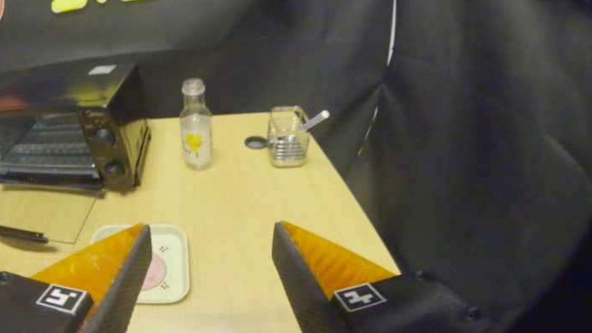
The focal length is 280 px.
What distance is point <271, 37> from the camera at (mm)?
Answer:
703 mm.
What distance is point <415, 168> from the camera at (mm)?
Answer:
857 mm.
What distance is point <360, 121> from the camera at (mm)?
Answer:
1007 mm.
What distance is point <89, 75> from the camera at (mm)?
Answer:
390 mm.
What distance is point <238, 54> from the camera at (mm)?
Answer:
699 mm.
